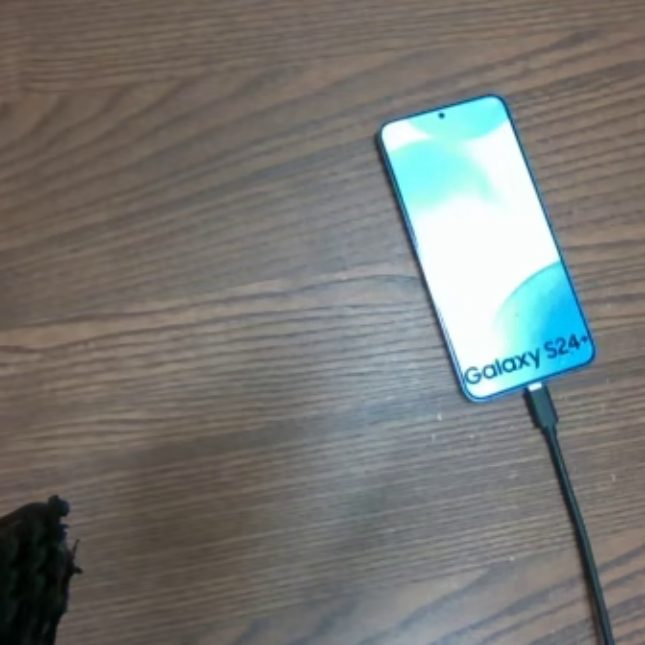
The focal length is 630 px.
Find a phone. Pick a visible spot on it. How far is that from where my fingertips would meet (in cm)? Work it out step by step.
Where the fingertips would meet: pixel (359, 540), depth ≈ 9.5 cm
Phone: pixel (494, 269), depth ≈ 33.0 cm
Forward = object depth - fingertip depth = 33.0 - 9.5 = 23.5 cm
Right of the fingertips ≈ 6.9 cm
Down from the fingertips ≈ -6.0 cm
Total distance = √(forward² + right² + down²) = √(23.5² + 6.9² + (-6.0)²) = 25.2 cm
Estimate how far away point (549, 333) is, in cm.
32.8
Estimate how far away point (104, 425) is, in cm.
30.8
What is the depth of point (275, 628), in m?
0.302
